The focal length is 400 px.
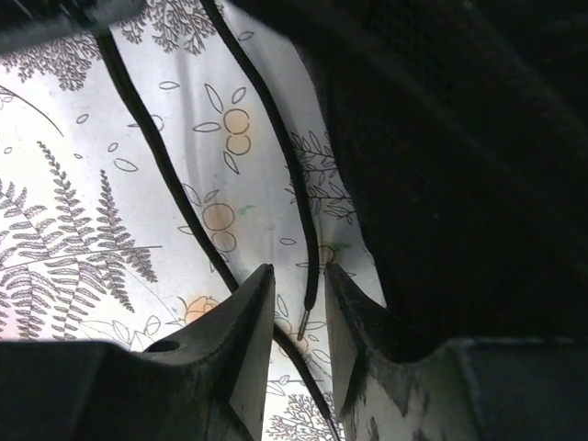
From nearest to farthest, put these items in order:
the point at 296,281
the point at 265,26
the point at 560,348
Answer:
the point at 560,348, the point at 265,26, the point at 296,281

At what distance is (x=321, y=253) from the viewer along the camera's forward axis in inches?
5.93

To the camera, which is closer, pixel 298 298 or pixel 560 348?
pixel 560 348

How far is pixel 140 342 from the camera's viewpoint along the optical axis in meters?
0.175

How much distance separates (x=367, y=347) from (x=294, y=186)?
0.080 m

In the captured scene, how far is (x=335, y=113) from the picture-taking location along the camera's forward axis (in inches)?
5.06

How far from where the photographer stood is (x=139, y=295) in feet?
0.554

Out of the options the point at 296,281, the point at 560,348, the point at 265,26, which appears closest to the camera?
the point at 560,348

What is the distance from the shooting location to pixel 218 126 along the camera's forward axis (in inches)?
5.68

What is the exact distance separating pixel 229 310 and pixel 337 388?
0.049 m

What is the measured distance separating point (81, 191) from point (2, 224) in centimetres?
4.3

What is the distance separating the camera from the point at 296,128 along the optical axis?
140mm

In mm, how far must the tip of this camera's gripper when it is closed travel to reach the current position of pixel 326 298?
14

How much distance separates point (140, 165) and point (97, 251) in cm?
4.3

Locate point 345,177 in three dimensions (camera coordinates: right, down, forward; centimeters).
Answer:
(1.8, -1.5, 13.7)

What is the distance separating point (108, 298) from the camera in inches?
6.76

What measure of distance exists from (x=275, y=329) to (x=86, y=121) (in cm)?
10.9

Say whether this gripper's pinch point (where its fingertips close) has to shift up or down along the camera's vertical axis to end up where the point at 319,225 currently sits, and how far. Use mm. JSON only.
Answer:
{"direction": "up", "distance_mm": 18}

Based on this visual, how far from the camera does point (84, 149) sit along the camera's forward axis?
15.6 cm

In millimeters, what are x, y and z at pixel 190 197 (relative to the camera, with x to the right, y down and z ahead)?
(-40, -9, 153)

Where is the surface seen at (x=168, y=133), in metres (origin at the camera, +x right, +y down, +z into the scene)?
(-0.046, -0.032, 0.148)

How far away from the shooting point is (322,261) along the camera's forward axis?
0.497 ft

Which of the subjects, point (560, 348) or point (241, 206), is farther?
point (241, 206)

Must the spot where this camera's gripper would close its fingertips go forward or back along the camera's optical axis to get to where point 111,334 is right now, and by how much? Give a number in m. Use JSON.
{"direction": "forward", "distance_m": 0.028}

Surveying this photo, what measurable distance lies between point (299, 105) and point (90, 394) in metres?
0.120

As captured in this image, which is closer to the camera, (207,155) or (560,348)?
(560,348)

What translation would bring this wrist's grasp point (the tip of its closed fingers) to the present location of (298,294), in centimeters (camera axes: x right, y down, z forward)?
(0.0, 0.9, 0.8)
